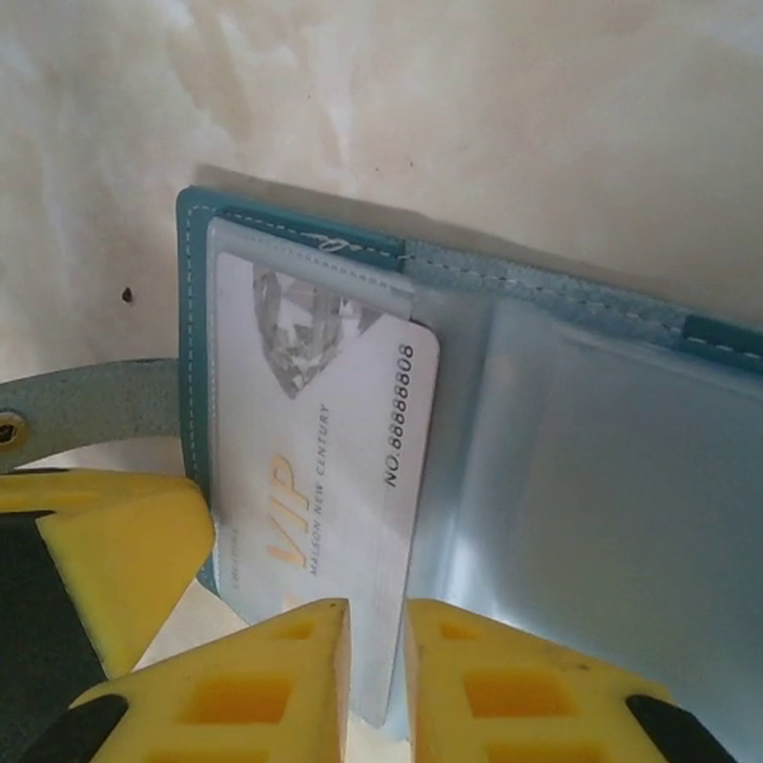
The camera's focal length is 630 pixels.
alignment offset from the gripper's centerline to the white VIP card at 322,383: 1.0 centimetres left; 2.6 centimetres up.
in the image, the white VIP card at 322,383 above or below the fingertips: Above.
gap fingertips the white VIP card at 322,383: 4.1 centimetres.
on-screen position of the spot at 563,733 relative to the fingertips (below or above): Below.
